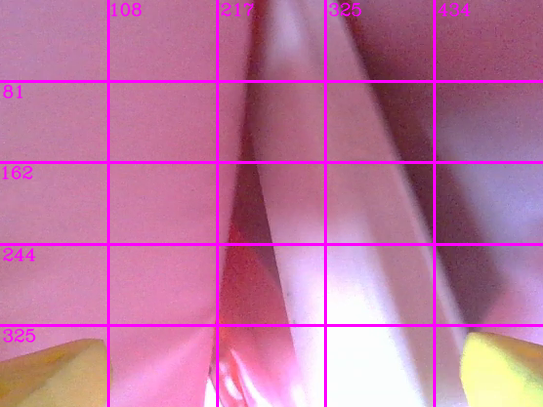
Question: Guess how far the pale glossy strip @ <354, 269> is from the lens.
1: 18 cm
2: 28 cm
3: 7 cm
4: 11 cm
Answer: 4

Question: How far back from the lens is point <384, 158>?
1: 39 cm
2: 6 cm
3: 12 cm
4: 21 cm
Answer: 3

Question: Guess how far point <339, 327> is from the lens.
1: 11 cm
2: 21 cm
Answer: 1

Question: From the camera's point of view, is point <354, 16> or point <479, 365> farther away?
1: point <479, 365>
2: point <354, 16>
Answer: 2

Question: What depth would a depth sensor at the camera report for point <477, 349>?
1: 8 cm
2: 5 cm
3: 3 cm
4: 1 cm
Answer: 1

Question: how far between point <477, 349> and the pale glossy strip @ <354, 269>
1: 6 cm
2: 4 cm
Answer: 2

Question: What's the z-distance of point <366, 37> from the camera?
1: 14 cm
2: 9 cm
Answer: 1

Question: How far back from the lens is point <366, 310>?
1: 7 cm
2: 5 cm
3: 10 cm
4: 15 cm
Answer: 3

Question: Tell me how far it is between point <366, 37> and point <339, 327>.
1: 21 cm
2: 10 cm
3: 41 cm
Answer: 2

